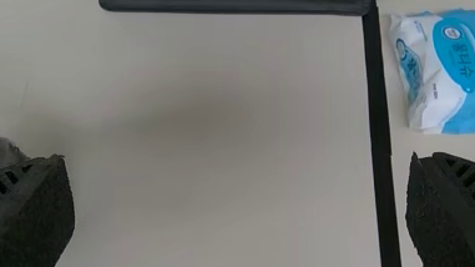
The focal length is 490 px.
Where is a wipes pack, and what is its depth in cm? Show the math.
Location: (450, 81)
Endpoints: (437, 14), (462, 133)
Apparent size = √((462 − 437)² + (133 − 14)²) = 122 px
Real size ≈ 11.7 cm
Depth = focal length × real size / apparent size = 490 × 11.7 / 122 = 47.0 cm
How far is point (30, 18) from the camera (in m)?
0.53
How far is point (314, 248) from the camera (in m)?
0.43
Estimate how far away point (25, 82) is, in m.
0.50
